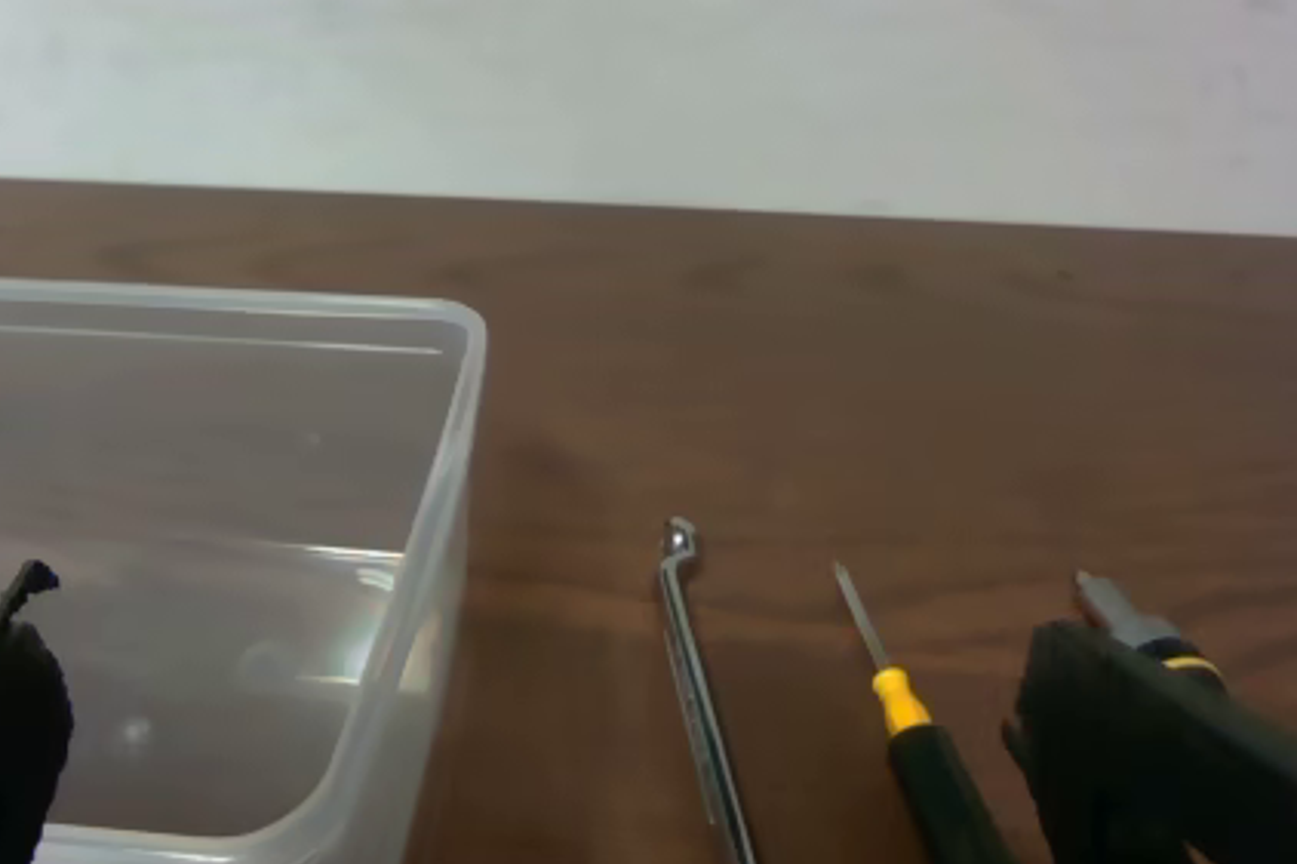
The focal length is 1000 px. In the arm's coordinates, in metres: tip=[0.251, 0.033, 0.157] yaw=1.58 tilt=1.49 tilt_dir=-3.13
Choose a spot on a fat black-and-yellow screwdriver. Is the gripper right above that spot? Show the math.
Fat black-and-yellow screwdriver: at (954, 819)
Where the gripper would land: below the image
Offset right in the image ≈ 0.100 m
Offset up in the image ≈ 0.096 m
Image right, in the arm's axes = (cos(yaw), sin(yaw)) = (cos(1.58), sin(1.58)) = (-0.009, 1.000)
Image up, in the arm's axes = (-sin(yaw), cos(yaw)) = (-1.000, -0.009)
Move = offset right × image right + offset up × image up = 0.100 × (-0.009, 1.000) + 0.096 × (-1.000, -0.009) = (-0.097, 0.099) m
Target = tip + move = (0.251, 0.033) + (-0.097, 0.099) = (0.154, 0.132) m
Length of the move = √((-0.097)² + 0.099²) = 0.139 m
Lined up (within 0.02 m)? 0.139 ≥ 0.02, so no
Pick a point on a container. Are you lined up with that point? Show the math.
Container: at (195, 441)
Where the gripper would land: below the image
Offset right in the image ≈ -0.123 m
Offset up in the image ≈ 0.217 m
Image right, in the arm's axes = (cos(yaw), sin(yaw)) = (cos(1.58), sin(1.58)) = (-0.009, 1.000)
Image up, in the arm's axes = (-sin(yaw), cos(yaw)) = (-1.000, -0.009)
Move = offset right × image right + offset up × image up = -0.123 × (-0.009, 1.000) + 0.217 × (-1.000, -0.009) = (-0.216, -0.125) m
Target = tip + move = (0.251, 0.033) + (-0.216, -0.125) = (0.035, -0.092) m
Length of the move = √((-0.216)² + (-0.125)²) = 0.250 m
Lined up (within 0.02 m)? 0.250 ≥ 0.02, so no
